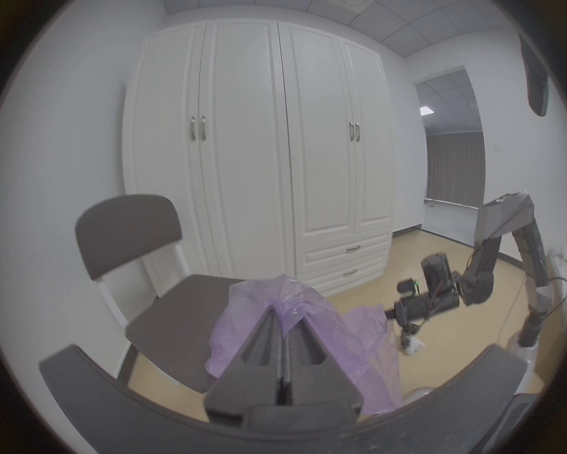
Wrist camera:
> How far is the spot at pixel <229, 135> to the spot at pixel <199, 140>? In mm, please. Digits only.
131
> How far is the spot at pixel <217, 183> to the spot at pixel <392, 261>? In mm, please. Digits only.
1637
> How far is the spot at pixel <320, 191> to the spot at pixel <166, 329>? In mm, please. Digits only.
830
